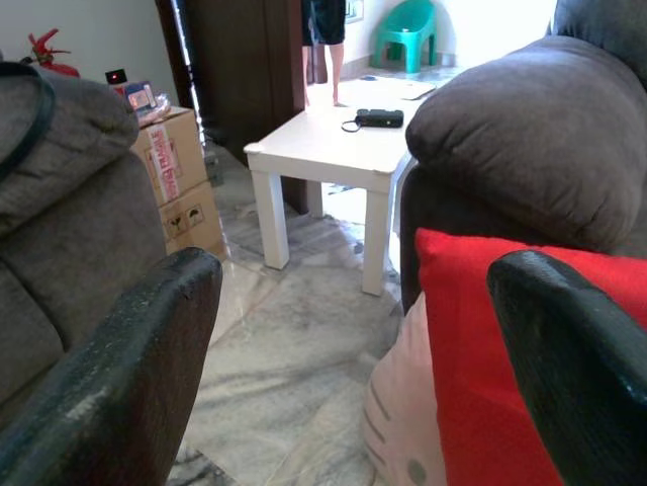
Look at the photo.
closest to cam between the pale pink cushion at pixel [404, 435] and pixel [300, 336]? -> Going with the pale pink cushion at pixel [404, 435].
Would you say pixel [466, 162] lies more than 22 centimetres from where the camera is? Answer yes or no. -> Yes.
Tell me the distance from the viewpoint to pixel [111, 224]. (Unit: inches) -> The depth is 24.2 inches.
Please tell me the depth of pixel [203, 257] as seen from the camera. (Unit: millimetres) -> Close to 94 millimetres.
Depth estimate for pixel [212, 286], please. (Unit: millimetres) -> The camera is 96 millimetres from pixel [212, 286].
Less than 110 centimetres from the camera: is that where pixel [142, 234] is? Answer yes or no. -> Yes.
